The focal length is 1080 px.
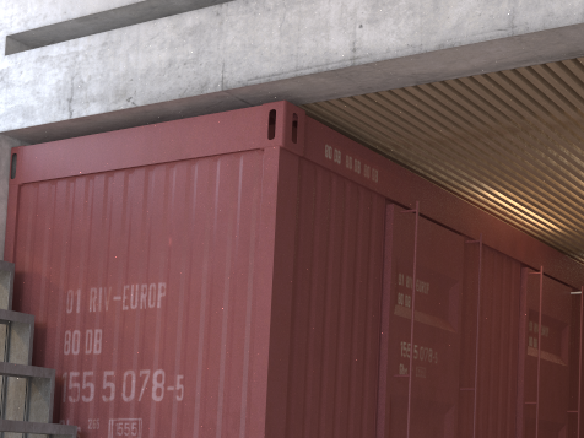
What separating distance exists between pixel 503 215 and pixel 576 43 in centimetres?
296

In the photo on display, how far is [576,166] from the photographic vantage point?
6.21m

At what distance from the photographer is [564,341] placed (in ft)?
26.6

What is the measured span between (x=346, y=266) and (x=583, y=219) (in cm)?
243

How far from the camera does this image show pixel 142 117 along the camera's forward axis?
19.3 ft

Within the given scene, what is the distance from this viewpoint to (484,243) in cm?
704

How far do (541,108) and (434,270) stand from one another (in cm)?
139

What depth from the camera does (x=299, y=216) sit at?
17.7 feet

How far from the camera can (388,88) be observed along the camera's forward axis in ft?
17.1

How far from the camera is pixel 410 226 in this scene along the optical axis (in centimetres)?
621

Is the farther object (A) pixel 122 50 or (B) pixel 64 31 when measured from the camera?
(B) pixel 64 31

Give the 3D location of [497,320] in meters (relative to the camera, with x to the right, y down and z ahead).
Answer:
(1.39, 0.68, 7.18)

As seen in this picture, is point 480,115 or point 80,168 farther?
point 80,168

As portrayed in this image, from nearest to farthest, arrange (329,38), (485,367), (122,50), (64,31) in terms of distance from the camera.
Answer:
(329,38)
(122,50)
(64,31)
(485,367)

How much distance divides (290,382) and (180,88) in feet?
5.13

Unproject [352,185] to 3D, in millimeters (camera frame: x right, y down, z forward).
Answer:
(325, -172, 5812)

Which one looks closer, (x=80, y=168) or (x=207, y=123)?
(x=207, y=123)

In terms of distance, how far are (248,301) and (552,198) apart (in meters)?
2.63

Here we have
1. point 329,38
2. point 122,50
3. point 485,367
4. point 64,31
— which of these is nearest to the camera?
point 329,38

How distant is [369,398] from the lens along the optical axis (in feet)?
18.9

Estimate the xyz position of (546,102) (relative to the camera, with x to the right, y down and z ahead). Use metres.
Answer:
(1.23, -0.56, 5.25)

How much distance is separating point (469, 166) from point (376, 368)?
1362mm

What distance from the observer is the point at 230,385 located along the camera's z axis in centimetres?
515
